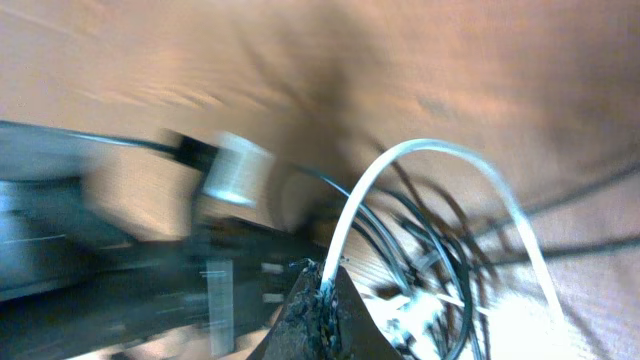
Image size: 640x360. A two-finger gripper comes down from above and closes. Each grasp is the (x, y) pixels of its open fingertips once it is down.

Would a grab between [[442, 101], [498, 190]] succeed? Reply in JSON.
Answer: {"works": false, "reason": "misses"}

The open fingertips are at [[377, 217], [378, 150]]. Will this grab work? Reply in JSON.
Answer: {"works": true}

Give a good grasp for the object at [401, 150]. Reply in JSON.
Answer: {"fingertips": [[337, 168], [436, 191]]}

